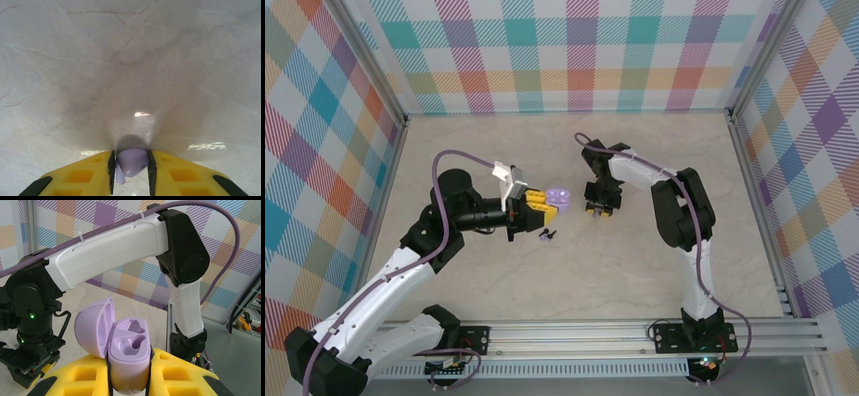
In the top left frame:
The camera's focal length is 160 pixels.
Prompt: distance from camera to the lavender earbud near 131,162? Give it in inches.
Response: About 3.4 inches.

